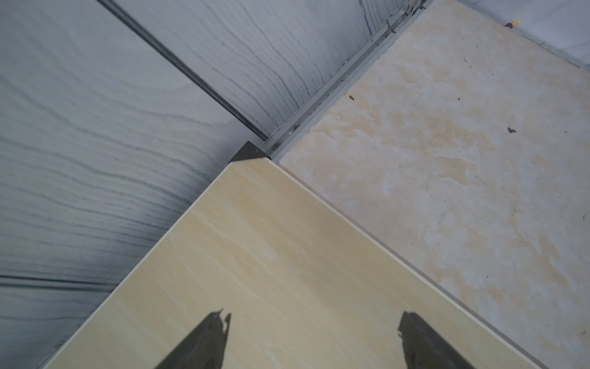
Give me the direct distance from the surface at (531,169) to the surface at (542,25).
About 8.4 inches

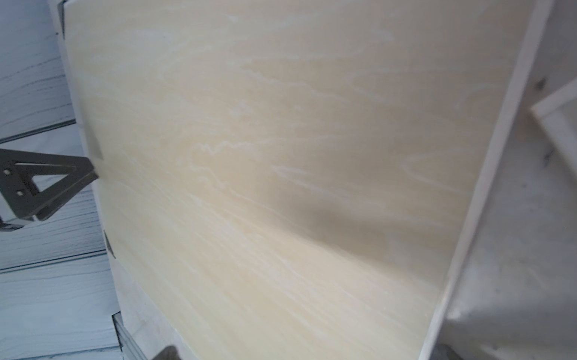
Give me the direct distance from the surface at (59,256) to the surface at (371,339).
About 23.7 inches

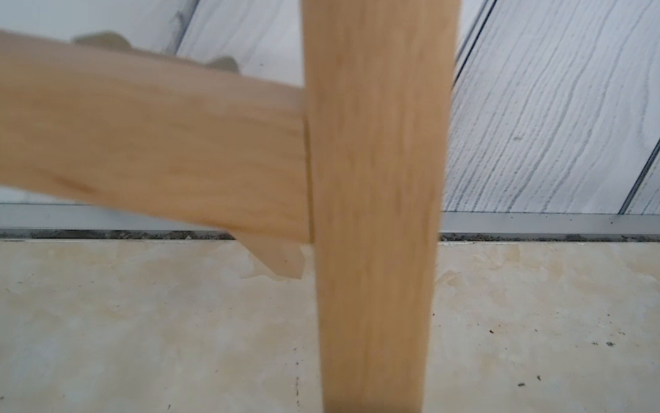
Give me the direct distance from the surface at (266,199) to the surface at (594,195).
About 15.6 inches

